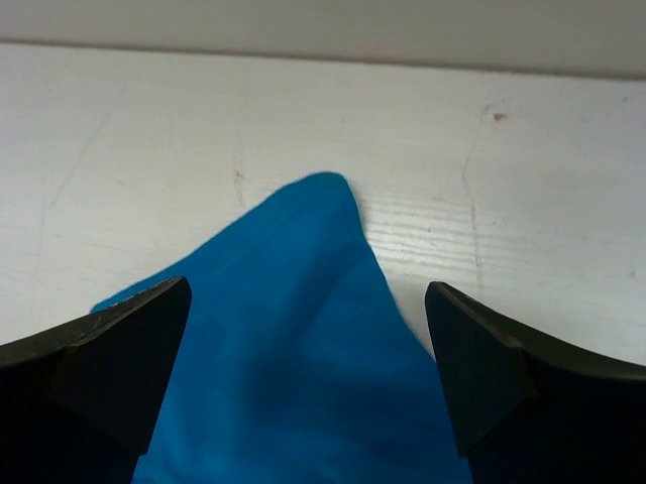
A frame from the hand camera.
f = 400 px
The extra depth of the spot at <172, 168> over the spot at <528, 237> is 45 mm.
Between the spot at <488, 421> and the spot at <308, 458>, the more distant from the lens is the spot at <308, 458>.
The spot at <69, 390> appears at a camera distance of 81 mm.
